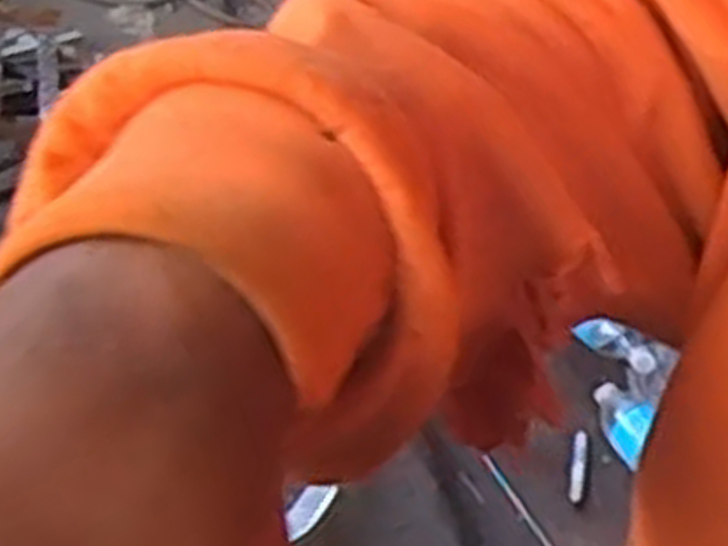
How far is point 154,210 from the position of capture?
0.634ft

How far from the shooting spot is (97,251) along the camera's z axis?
188 mm

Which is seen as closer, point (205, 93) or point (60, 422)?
point (60, 422)

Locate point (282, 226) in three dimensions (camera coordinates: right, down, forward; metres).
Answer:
(-0.013, -0.007, 0.195)

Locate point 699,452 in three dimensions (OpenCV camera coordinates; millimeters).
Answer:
(77, 41, 309)

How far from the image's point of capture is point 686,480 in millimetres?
317

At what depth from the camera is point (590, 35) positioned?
28.6cm

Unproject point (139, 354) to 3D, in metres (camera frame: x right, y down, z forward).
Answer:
(-0.031, 0.011, 0.175)

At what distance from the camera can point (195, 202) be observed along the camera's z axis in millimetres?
195

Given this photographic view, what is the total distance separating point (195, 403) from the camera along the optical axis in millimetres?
174

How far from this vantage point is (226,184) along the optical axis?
0.650 feet

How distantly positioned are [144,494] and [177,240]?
41mm

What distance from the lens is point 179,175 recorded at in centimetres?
20.1

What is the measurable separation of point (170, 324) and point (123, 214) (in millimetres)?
24

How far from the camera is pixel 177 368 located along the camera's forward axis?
0.175m

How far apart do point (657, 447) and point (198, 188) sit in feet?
0.615

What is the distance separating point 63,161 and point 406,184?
7.0cm

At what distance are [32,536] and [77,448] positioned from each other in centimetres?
1.3

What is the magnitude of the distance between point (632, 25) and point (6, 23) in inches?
68.00
